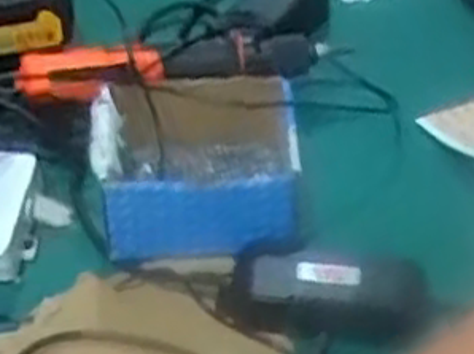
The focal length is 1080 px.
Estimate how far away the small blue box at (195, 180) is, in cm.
74.4
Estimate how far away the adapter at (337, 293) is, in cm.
69.8
